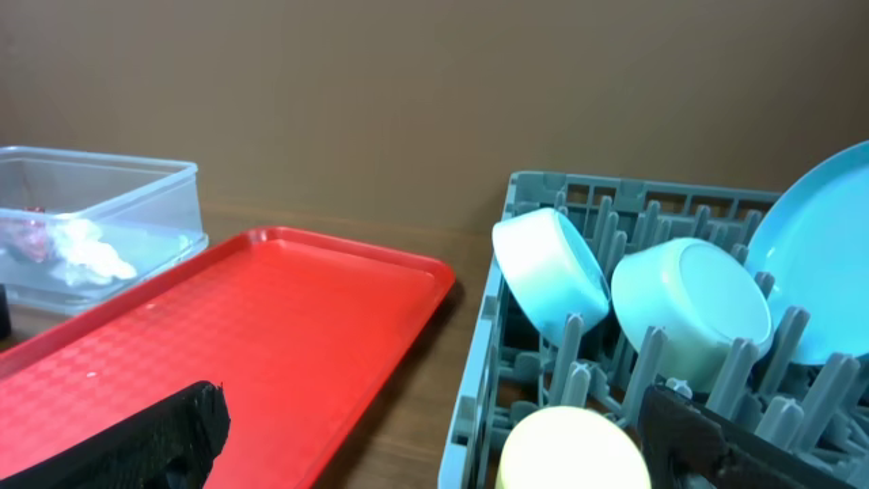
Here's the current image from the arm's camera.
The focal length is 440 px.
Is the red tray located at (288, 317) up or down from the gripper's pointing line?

down

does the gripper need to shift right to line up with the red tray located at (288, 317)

no

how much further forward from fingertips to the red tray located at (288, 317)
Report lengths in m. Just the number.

0.29

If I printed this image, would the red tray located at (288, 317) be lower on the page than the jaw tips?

no

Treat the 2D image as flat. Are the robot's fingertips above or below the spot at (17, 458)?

above

